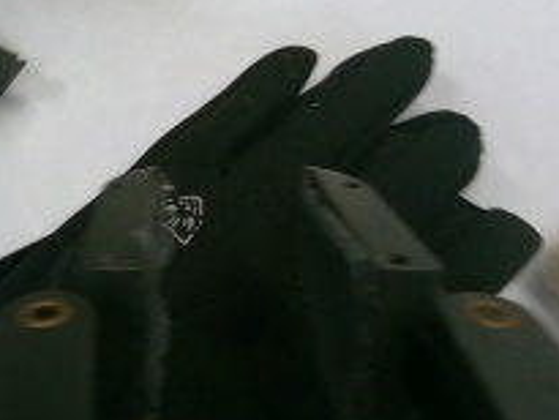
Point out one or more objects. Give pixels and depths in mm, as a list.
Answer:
- black gloves [274, 156]: 191 mm

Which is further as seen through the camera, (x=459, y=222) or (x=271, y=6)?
(x=271, y=6)

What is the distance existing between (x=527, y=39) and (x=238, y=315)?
0.152m

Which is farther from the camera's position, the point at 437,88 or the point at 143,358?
the point at 437,88

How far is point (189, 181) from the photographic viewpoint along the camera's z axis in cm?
18.5

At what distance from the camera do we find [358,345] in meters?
0.079

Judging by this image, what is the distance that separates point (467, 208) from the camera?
0.624 feet

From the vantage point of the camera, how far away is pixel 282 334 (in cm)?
16.6

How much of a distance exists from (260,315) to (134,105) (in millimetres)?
91

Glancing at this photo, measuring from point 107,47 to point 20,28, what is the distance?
0.128 ft

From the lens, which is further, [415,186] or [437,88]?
[437,88]

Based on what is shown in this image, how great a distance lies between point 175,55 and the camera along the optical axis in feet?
0.724

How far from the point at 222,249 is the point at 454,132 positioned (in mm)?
84

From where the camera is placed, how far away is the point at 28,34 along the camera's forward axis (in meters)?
0.222

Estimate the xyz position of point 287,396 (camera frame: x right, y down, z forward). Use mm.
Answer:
(1, 47, 154)

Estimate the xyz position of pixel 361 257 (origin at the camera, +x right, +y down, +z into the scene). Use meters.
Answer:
(0.010, 0.006, 0.079)

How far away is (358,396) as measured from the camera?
0.081m

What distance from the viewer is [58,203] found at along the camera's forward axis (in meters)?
0.186
